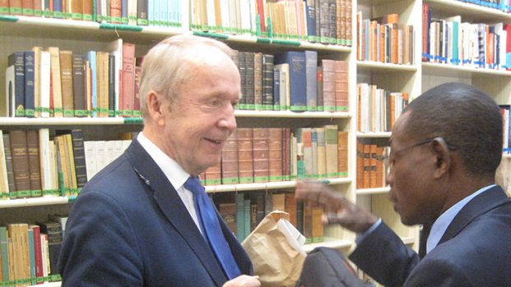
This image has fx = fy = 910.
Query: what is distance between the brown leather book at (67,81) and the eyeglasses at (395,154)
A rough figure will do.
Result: 1.4 m
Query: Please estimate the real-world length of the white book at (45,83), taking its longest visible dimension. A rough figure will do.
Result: 0.2 m
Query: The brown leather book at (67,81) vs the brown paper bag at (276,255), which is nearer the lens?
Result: The brown paper bag
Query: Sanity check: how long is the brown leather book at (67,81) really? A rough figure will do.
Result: 0.2 m
